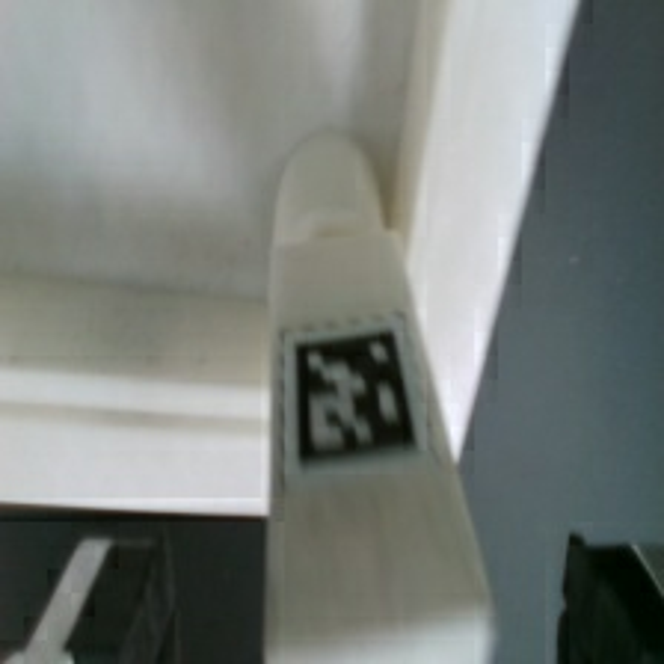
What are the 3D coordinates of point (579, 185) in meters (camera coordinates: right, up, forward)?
(0.078, 0.026, 0.152)

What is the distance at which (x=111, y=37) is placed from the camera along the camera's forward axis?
12.0 centimetres

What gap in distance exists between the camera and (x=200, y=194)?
137mm

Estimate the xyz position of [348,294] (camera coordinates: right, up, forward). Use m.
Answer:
(0.002, 0.004, 0.096)

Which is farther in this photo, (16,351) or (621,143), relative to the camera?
(621,143)

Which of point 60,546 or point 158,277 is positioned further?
point 60,546

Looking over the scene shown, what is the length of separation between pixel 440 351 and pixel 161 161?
0.281 ft

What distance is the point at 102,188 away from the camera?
135mm

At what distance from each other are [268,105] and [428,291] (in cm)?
5.3

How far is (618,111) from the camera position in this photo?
142 millimetres

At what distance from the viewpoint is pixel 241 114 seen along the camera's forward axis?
0.425 feet

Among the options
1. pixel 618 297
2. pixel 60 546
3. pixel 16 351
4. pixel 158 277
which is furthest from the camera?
pixel 60 546

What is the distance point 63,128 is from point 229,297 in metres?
0.052

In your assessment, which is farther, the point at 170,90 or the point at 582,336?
the point at 582,336

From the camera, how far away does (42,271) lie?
0.143 meters

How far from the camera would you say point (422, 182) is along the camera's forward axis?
117 millimetres

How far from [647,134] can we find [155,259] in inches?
6.05

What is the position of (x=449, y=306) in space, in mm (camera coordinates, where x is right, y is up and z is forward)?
(31, 3, 131)

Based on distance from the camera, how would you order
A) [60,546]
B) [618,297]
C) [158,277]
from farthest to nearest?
[60,546] → [618,297] → [158,277]

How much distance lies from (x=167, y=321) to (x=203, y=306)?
0.036 feet

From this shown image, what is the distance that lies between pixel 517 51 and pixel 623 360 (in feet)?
0.385

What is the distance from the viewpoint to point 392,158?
0.136 metres

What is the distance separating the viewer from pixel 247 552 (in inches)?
8.69
